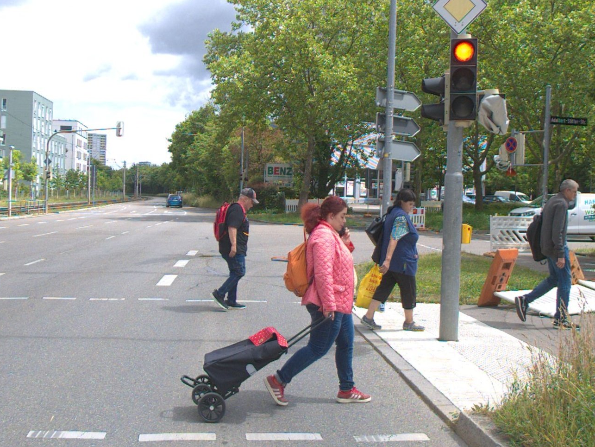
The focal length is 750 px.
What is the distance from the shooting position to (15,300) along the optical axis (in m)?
10.5

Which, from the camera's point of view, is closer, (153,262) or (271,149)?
(153,262)

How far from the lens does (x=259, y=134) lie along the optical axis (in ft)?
166

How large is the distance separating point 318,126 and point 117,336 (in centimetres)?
3938

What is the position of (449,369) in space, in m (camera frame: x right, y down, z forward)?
(1.32, 1.21, 6.68)

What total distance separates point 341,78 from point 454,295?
28758 millimetres

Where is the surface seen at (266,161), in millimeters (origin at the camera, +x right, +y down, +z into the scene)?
(-2420, -4712, 59351)

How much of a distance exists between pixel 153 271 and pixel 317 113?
28939 mm

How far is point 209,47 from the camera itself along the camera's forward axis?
4330cm

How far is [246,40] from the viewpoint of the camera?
143 feet

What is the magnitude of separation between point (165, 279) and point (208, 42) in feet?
106

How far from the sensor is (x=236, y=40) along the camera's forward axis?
43.7 metres

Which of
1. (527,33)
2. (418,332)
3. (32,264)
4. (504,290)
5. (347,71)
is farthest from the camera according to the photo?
(347,71)

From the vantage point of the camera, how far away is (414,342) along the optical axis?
7916 mm

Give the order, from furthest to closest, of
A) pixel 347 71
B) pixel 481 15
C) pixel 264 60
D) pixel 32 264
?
pixel 264 60, pixel 347 71, pixel 32 264, pixel 481 15

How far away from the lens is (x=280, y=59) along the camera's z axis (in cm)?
4148

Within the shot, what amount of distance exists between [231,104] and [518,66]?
18.4m

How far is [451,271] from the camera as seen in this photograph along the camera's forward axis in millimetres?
14865

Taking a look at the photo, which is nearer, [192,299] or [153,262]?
[192,299]

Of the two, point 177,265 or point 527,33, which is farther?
point 527,33

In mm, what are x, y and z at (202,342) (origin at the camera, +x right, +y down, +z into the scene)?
(-1010, 1210, 7951)

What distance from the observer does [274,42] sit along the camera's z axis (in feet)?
139

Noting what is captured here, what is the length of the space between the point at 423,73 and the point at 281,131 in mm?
11511
